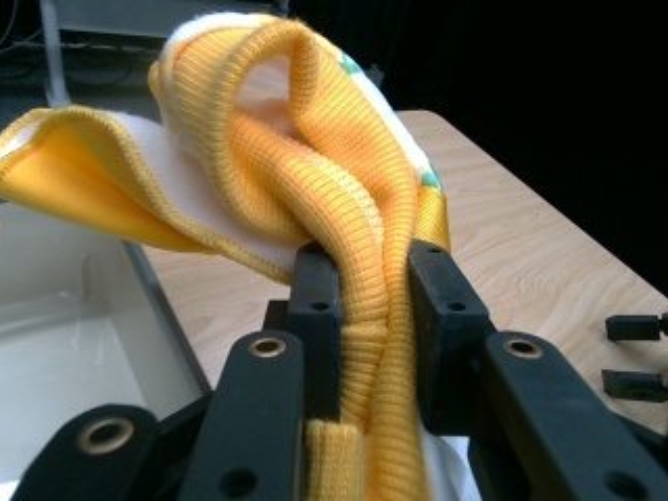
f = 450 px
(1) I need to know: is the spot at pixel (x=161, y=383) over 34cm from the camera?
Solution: No
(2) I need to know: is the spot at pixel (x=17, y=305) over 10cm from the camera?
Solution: Yes
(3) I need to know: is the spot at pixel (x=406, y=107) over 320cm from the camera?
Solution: No
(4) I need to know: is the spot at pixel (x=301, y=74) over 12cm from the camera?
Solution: No
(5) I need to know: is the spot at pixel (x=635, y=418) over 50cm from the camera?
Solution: No
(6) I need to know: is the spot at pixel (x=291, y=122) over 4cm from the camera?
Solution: Yes
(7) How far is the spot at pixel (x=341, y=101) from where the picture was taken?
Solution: Looks like 10.1cm.
